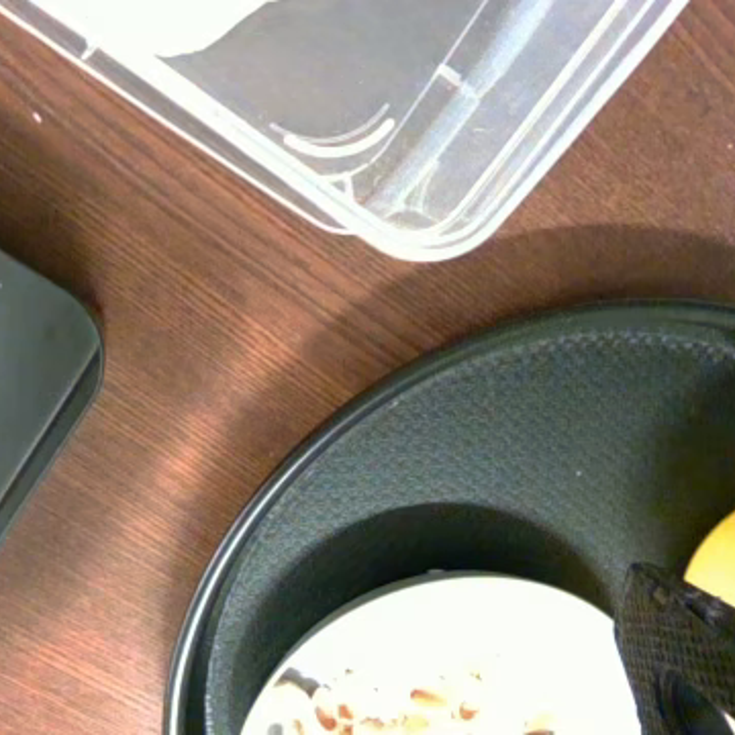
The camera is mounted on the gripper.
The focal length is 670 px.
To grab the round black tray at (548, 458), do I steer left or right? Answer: It's right for the round black tray.
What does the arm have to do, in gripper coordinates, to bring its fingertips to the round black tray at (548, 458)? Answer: It's 10.2 cm to the right, 8.1 cm down and 15.8 cm forward in the gripper's frame.
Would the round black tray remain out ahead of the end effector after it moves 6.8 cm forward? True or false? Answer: true
